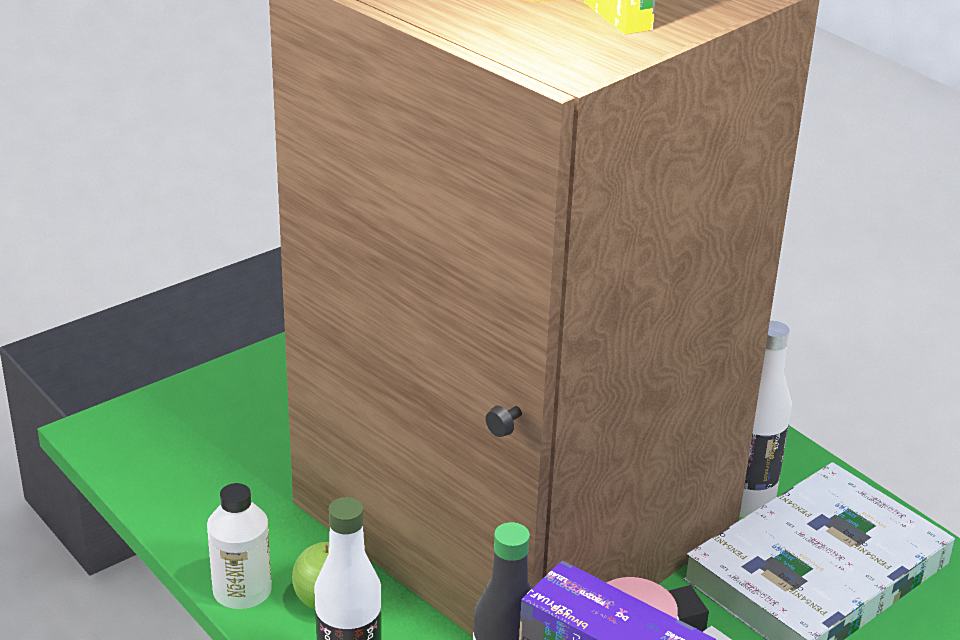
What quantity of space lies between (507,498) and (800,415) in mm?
2086

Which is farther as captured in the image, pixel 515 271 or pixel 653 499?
pixel 653 499

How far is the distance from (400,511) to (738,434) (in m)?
0.36

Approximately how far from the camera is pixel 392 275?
1.45 metres

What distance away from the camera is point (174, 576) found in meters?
1.65

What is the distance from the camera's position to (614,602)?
1.35 m

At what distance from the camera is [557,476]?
1425mm

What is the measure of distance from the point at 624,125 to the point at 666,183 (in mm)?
99

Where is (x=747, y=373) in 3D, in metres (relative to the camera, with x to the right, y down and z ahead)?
(0.269, 0.054, 1.609)

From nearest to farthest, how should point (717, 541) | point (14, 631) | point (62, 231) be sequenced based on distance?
point (717, 541) < point (14, 631) < point (62, 231)

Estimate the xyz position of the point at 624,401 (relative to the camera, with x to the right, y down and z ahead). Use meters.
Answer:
(0.131, 0.074, 1.455)

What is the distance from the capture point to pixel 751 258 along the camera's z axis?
59.65 inches

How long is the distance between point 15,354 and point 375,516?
147.7 cm

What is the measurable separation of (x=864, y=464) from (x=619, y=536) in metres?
1.87

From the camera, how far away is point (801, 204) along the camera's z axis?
4202 mm

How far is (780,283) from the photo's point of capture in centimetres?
387.5

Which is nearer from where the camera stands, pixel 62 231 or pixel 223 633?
pixel 223 633

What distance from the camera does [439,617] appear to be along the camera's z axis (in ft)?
5.30

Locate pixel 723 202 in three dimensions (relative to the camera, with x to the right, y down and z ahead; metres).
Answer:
(0.218, -0.105, 1.434)

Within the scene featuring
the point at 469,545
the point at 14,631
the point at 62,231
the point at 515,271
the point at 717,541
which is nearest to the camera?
the point at 515,271

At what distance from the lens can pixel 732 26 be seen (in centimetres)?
133.5

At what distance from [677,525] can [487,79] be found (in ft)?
1.92
